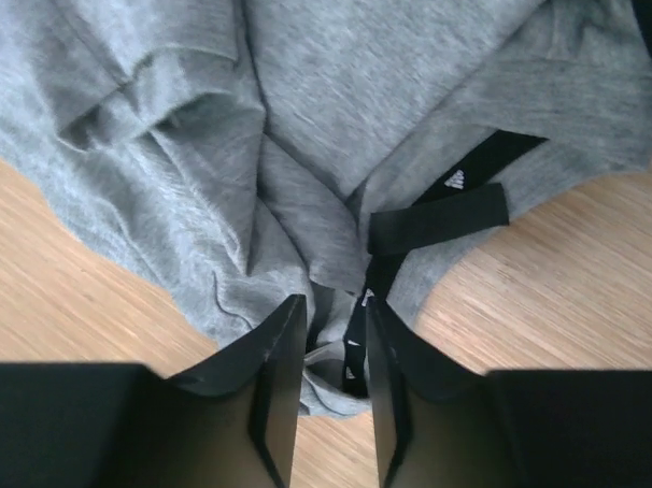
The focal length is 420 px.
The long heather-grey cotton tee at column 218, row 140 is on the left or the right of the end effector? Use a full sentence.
To center on the long heather-grey cotton tee at column 218, row 140, the arm must translate left.

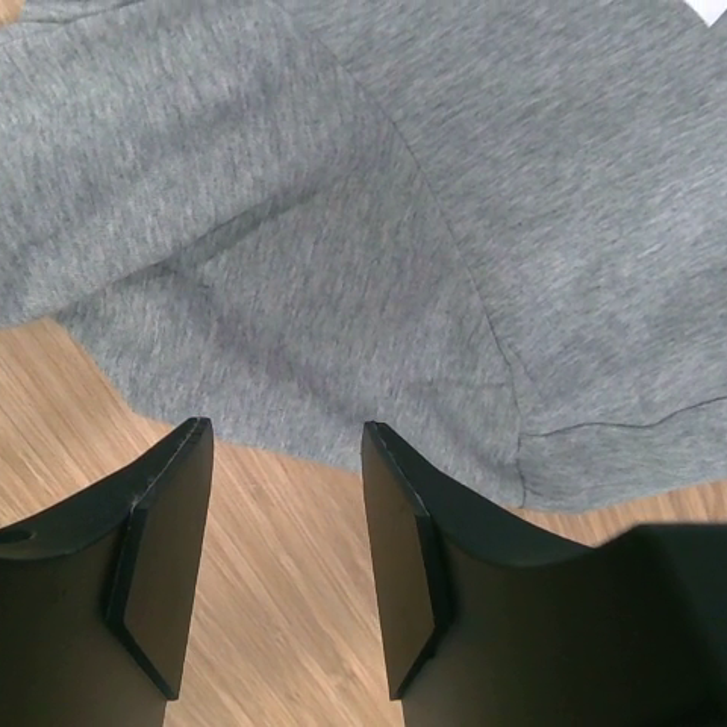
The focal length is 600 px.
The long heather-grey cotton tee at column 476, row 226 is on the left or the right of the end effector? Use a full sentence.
To center on the long heather-grey cotton tee at column 476, row 226, the arm must translate right.

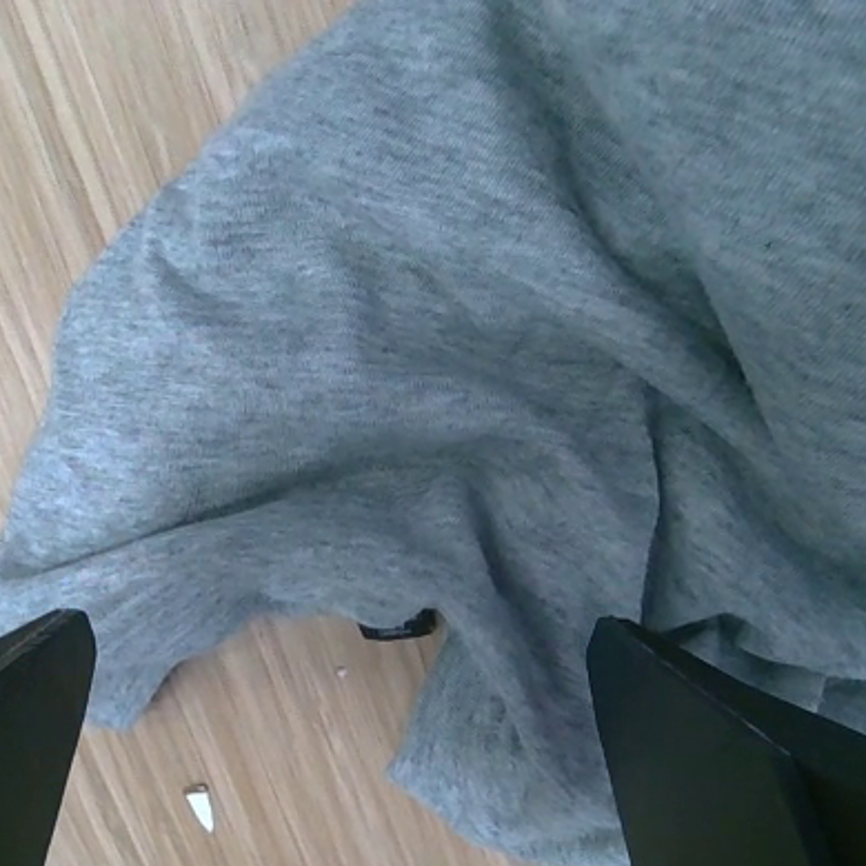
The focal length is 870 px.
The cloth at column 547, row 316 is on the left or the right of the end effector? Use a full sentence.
To center on the cloth at column 547, row 316, the arm must translate right.

